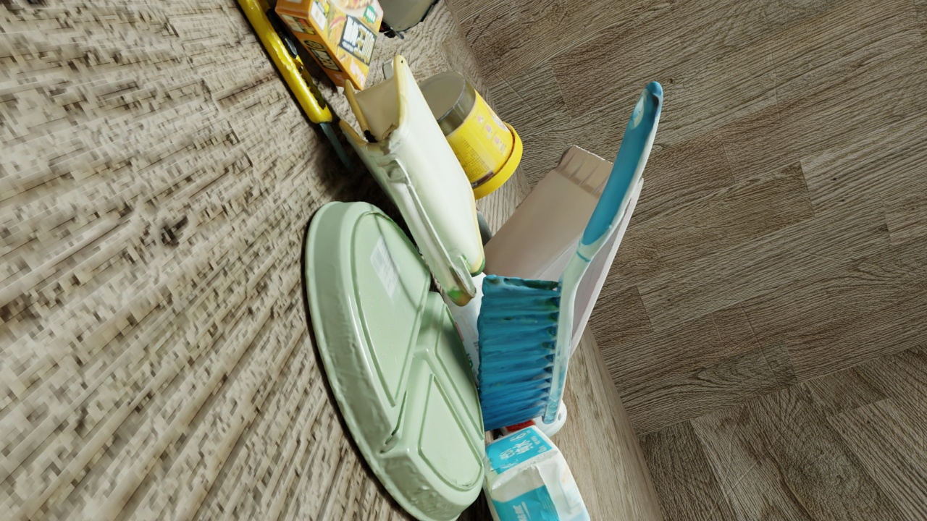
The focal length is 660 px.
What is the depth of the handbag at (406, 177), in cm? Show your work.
Opposite edges: (347, 82), (465, 305)
Real size ~ 19.8 cm
Size in the image = sqrt((465 - 347)**2 + (305 - 82)**2) = 252 px
Distance from the camera = focal length * real size / size in the image = 660 * 19.8 / 252 = 51.9 cm
